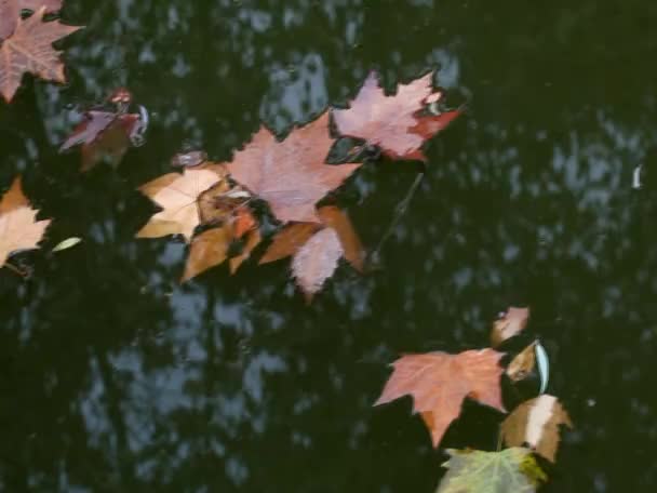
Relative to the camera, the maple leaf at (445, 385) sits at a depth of 149 cm.
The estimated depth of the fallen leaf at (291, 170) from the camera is 157 cm.
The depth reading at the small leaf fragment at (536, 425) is 150 cm.
